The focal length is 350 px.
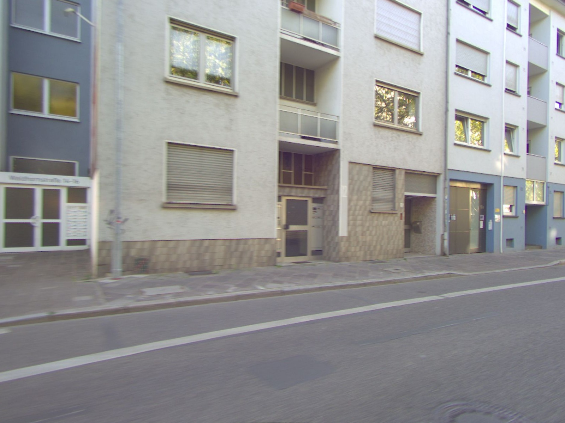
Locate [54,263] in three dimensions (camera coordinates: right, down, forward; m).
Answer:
(-5.80, 1.28, 8.73)

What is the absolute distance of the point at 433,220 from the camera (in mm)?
13956

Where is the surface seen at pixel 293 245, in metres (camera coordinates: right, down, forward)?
(0.42, 1.21, 12.94)

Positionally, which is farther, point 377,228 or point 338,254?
point 377,228

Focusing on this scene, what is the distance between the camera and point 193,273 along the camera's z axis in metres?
7.89

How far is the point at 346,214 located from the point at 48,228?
32.1 ft

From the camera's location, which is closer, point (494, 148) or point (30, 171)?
point (30, 171)

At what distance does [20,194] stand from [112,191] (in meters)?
5.73

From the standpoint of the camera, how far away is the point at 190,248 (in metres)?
8.58

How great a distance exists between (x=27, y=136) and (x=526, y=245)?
2248 cm

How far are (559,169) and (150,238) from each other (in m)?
21.6

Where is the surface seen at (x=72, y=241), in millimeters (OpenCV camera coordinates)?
(-7125, 996, 11627)

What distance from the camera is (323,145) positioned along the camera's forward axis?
36.3 ft

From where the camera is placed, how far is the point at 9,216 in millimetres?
10732

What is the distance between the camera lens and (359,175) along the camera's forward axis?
11.6 metres

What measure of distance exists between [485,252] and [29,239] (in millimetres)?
17036

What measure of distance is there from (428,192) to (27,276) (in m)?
13.1

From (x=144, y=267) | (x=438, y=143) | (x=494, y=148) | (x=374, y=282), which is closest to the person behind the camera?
(x=144, y=267)

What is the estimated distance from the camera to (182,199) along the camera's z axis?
857cm

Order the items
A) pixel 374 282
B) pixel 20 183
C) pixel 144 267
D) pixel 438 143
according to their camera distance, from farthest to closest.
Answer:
pixel 438 143
pixel 20 183
pixel 374 282
pixel 144 267

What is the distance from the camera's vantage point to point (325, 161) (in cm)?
1155

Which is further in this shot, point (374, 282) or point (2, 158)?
point (2, 158)

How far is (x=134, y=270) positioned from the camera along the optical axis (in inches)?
309
